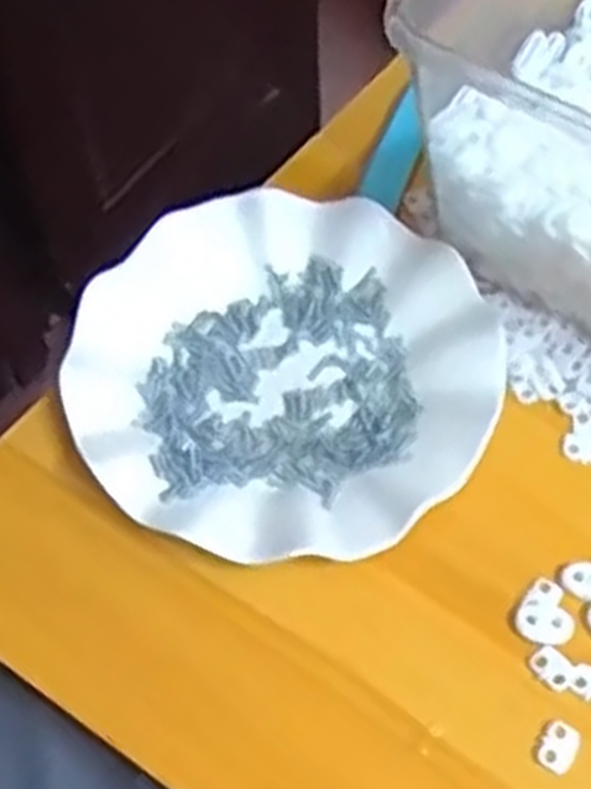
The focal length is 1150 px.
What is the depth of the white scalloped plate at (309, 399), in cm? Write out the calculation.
Opposite edges: (59, 377), (506, 377)
Physical size: about 19.6 cm
Apparent size = 506 - 59 = 447 px
Depth = focal length * physical size / apparent size = 1150 * 19.6 / 447 = 50.4 cm
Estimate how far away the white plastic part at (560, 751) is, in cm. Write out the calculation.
Opposite edges: (569, 724), (545, 769)
Physical size: about 2.0 cm
Apparent size = sqrt((569 - 545)^2 + (769 - 724)^2) = 51 px
Depth = focal length * physical size / apparent size = 1150 * 2.0 / 51 = 45.1 cm
